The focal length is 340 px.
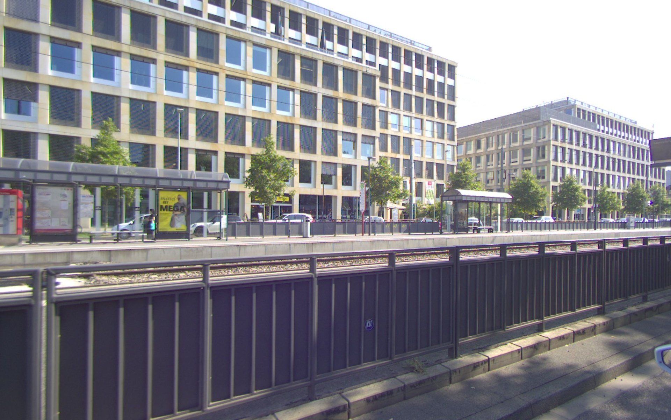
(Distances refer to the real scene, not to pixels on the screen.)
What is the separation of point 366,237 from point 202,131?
24.3m

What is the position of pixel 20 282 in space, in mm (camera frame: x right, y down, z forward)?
(-7077, 1492, 7660)

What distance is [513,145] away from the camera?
231 ft

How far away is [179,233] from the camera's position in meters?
15.6

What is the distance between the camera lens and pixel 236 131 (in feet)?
116

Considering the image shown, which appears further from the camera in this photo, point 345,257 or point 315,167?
point 315,167

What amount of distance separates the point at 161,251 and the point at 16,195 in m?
6.16

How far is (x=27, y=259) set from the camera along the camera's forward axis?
966 cm

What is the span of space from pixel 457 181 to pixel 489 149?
3831 centimetres

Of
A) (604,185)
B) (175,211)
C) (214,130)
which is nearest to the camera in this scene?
(175,211)

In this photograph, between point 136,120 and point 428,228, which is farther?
point 136,120

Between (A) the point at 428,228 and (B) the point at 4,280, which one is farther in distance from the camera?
(A) the point at 428,228

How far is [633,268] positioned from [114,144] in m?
27.9

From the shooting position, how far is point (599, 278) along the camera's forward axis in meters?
4.70

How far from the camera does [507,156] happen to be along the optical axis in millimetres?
72094

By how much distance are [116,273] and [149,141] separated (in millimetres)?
26136

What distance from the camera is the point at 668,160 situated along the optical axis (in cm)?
972

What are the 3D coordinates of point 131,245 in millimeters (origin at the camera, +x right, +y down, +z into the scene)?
(-6596, 1026, 10998)

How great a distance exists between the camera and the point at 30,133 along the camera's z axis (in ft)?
87.9

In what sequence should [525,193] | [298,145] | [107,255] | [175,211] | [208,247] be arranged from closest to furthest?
[107,255], [208,247], [175,211], [298,145], [525,193]

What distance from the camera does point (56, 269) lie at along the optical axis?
9199 millimetres

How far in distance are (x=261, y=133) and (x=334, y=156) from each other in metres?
9.01

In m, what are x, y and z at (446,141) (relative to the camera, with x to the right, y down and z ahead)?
(21.01, -13.10, 66.55)
